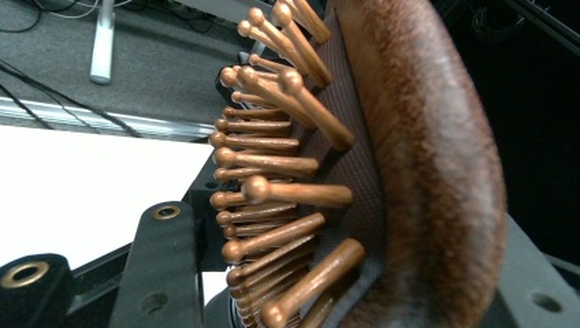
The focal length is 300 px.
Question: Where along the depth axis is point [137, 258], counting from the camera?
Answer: 2.6 inches

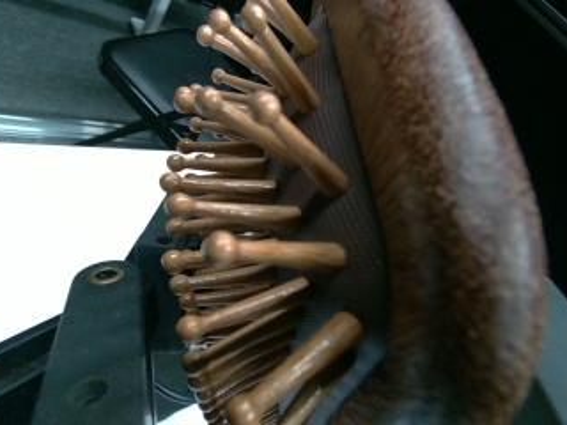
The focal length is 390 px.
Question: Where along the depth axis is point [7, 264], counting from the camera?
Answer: 11.6 inches

